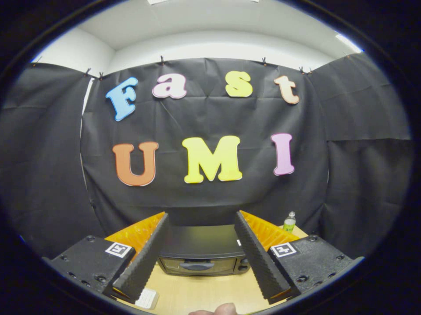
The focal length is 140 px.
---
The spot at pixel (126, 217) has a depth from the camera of 0.756 meters.
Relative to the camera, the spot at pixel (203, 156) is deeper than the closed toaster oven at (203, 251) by 0.483 meters.
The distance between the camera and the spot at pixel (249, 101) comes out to 0.896 meters.
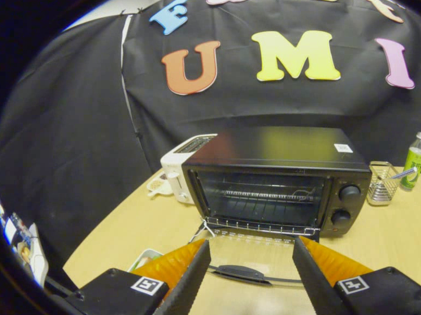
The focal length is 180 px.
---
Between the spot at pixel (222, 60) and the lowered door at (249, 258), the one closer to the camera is the lowered door at (249, 258).
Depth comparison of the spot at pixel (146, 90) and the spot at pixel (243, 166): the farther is the spot at pixel (146, 90).
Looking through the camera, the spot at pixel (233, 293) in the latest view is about 0.208 meters away.
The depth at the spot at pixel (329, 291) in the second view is 0.046 meters.
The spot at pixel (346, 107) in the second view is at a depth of 0.518 meters.
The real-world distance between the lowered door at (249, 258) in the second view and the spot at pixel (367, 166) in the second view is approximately 0.283 meters.
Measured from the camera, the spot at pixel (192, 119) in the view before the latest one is 0.860 meters away.
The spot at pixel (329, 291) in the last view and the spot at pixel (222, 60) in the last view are 0.852 meters apart.
